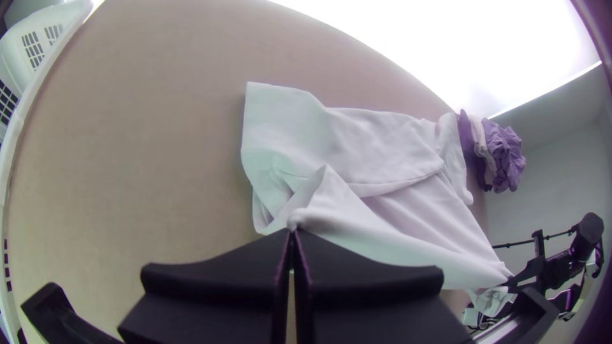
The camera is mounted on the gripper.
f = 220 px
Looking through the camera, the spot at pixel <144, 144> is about 0.18m away.
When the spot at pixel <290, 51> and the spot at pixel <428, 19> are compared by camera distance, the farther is the spot at pixel <428, 19>.
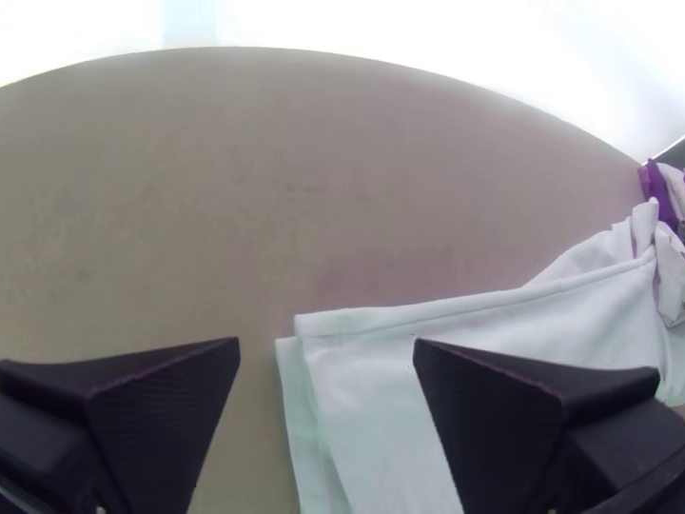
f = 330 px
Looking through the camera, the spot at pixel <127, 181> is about 0.17m away.
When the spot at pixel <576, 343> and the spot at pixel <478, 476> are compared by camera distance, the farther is the spot at pixel <576, 343>.
